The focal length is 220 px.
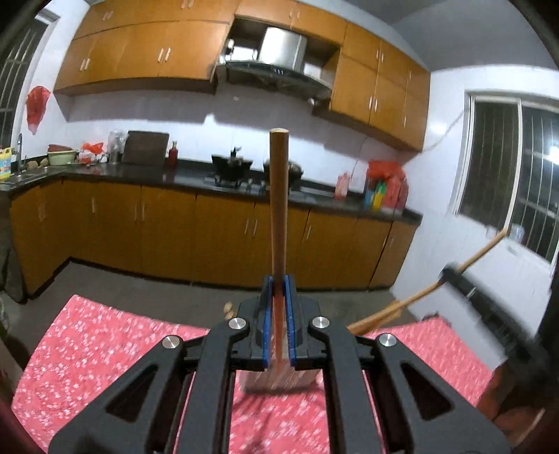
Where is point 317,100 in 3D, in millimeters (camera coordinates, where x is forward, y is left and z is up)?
(1669, -339, 1126)

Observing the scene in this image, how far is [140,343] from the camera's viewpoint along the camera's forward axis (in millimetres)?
330

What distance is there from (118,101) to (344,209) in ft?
7.26

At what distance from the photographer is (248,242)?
4.769 feet

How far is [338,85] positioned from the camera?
1.39 m

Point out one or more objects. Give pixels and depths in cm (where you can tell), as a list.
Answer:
- pale perforated utensil holder [280,381]: 30.1 cm
- red flowered tablecloth [104,342]
- wooden chopstick [278,209]: 9.2 cm

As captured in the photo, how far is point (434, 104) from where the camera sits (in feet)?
4.93

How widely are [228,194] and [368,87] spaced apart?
1.46 m

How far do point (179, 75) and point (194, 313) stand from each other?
1628 mm

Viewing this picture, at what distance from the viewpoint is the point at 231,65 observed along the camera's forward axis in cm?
112.4

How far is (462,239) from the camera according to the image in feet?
4.21

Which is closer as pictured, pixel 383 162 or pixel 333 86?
pixel 333 86

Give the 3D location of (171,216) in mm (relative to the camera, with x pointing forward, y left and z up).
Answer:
(1263, 690, 66)

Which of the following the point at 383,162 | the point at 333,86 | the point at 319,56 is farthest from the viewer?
the point at 383,162

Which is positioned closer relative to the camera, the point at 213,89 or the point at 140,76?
the point at 140,76

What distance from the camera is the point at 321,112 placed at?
64.13 inches

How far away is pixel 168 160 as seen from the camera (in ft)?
5.17

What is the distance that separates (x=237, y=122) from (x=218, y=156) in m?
0.48
